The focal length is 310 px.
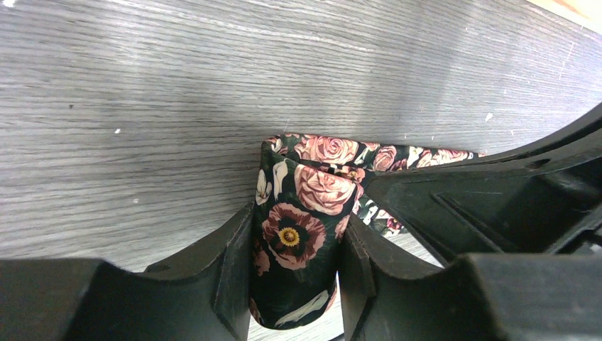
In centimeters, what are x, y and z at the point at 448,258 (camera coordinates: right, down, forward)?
(7.3, 4.2, 15.1)

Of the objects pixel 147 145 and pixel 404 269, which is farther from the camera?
pixel 147 145

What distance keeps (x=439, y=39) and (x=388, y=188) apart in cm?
11.1

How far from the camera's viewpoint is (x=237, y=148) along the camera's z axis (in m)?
0.145

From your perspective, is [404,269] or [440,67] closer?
[404,269]

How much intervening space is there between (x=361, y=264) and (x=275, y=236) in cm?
4.0

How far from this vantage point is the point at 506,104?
0.287 metres

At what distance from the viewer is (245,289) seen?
10.7 centimetres

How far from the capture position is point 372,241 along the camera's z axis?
0.095 m

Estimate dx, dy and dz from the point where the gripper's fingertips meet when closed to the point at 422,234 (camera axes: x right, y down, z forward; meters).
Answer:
(0.066, 0.014, 0.010)

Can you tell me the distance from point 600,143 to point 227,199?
0.153 meters

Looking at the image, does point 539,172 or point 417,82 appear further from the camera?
point 417,82

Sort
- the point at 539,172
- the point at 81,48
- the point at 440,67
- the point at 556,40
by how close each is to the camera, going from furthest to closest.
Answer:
the point at 556,40, the point at 440,67, the point at 539,172, the point at 81,48

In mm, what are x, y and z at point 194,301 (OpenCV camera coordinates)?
(-19, 23, 55)

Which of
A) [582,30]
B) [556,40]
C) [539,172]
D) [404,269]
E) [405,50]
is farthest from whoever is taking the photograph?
[582,30]

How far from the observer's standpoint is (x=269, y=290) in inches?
4.49

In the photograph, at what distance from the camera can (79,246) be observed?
121mm

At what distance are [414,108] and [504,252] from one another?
0.363 feet

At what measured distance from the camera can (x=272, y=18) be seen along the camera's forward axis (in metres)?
0.133

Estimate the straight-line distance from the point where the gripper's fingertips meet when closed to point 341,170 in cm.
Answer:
3.7

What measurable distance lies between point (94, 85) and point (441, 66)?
0.204 meters

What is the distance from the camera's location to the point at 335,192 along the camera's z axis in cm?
10.3

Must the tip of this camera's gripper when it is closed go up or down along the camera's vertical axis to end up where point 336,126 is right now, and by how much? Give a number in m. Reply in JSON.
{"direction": "up", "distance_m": 0.044}

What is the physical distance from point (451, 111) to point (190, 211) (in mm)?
204

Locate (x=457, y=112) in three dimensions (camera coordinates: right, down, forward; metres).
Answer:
(0.125, -0.048, 0.244)

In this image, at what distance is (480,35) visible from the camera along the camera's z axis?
225 mm

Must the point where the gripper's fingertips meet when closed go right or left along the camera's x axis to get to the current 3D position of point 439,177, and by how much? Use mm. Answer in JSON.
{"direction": "right", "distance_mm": 70}
